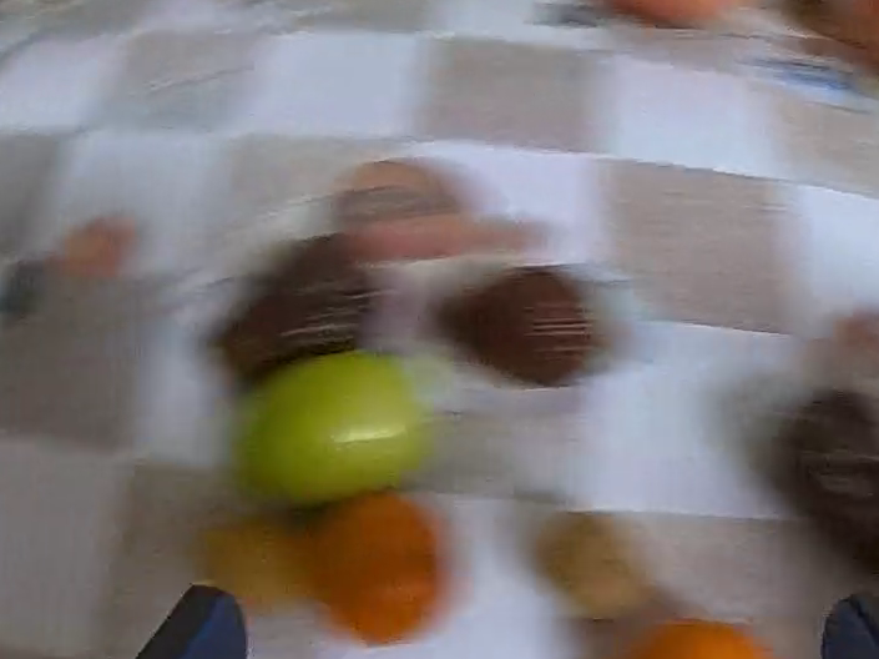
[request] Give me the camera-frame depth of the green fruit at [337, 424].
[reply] about 17.8 centimeters
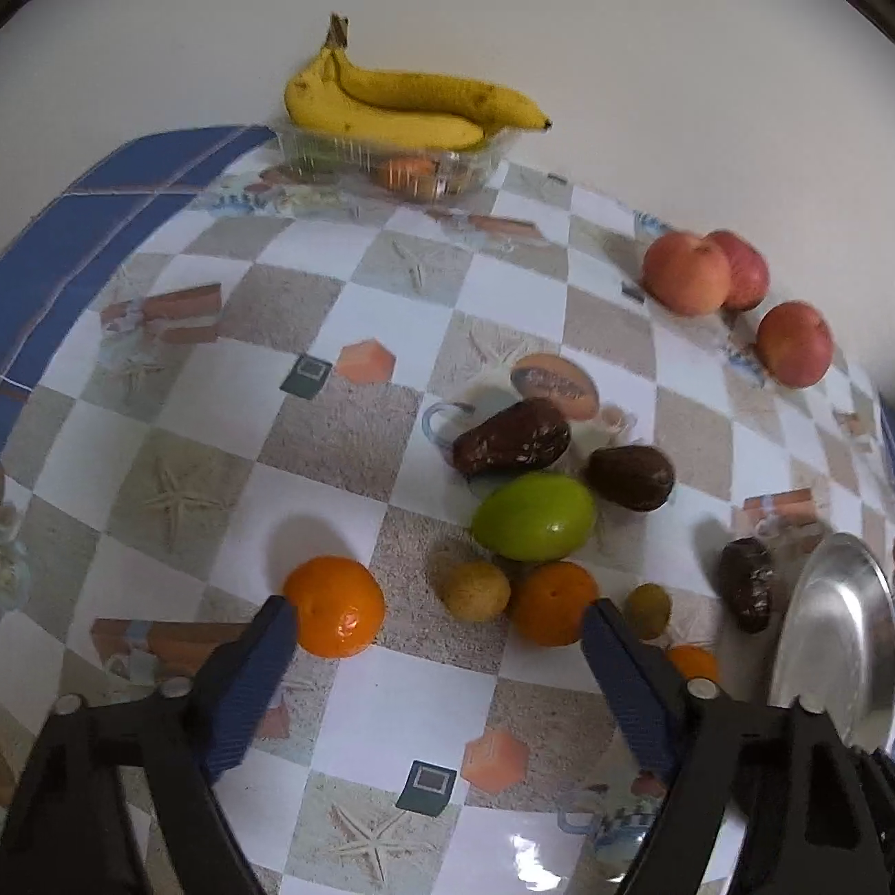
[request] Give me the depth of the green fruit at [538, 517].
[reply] about 16.4 centimeters
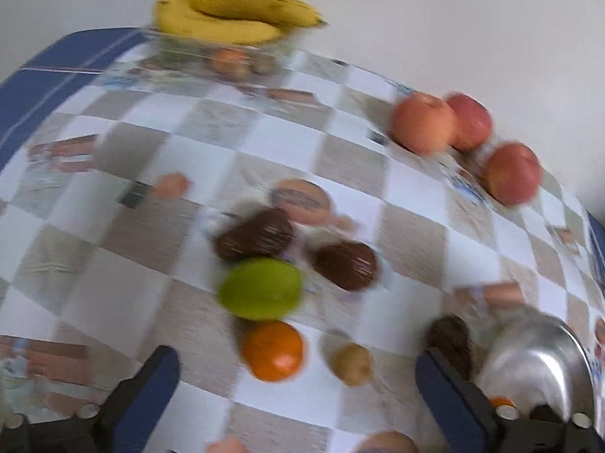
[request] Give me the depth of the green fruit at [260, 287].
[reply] about 16.8 centimeters
